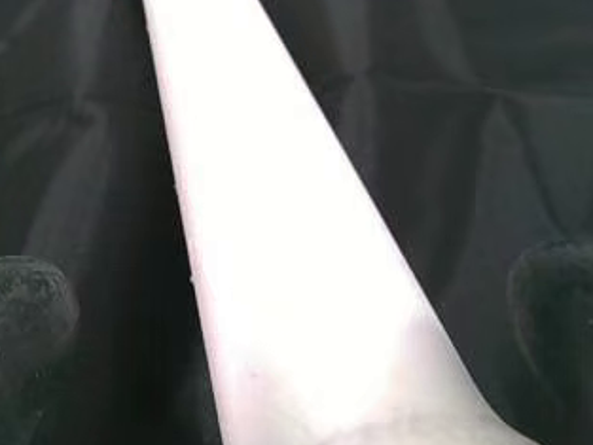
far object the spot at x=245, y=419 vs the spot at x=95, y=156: The spot at x=95, y=156
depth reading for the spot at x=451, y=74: 0.205 m
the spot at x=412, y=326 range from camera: 0.097 m
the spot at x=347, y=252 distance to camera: 0.112 m
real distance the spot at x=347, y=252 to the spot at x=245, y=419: 0.030 m
